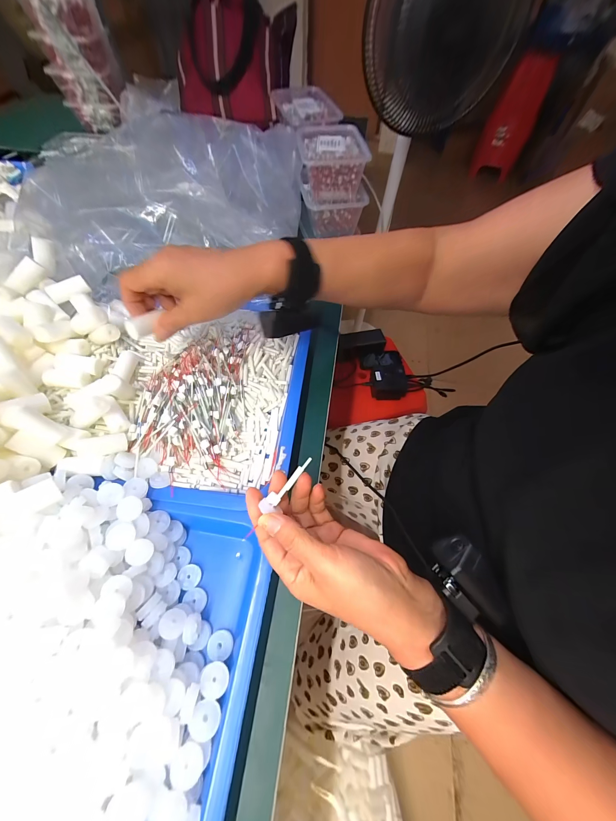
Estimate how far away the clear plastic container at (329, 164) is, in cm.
50.4
